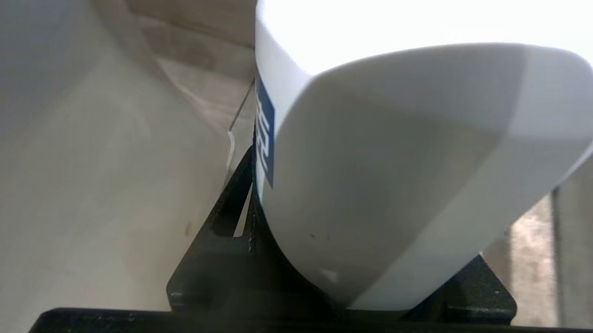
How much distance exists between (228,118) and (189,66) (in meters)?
0.092

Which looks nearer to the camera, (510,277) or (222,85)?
(510,277)

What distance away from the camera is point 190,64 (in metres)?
0.403

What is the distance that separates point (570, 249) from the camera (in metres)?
0.316

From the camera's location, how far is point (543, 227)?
0.316 meters

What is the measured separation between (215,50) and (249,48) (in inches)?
1.84

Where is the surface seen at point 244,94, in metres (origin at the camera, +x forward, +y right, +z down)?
(0.406, -0.073, -0.100)

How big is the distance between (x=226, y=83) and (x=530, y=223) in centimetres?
39.9

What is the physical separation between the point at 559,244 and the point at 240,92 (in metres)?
0.412

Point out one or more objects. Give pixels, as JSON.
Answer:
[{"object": "white cleaner bottle", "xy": [394, 162]}]

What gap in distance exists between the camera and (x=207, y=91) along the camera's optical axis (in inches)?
15.67

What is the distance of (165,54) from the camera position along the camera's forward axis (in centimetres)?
39.9

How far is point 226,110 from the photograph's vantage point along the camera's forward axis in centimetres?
39.4

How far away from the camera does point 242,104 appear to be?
0.401 meters

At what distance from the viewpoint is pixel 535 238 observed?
0.310 meters

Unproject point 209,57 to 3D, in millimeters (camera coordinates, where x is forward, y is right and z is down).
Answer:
(409, -122, -152)
